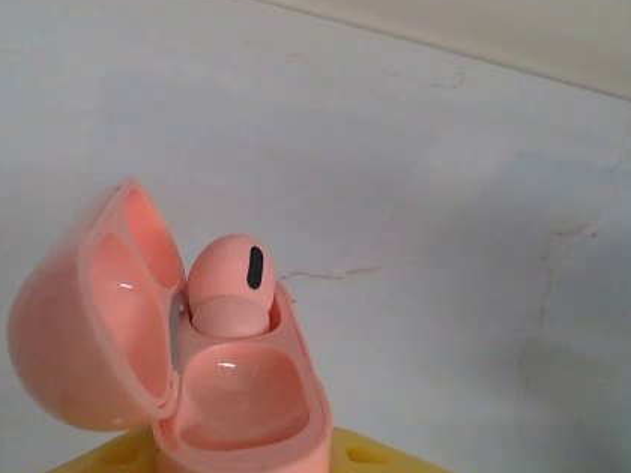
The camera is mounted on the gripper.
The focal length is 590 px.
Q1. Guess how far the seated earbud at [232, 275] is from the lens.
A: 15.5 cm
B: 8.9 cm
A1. B

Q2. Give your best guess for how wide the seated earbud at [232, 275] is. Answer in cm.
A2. 1.3 cm.

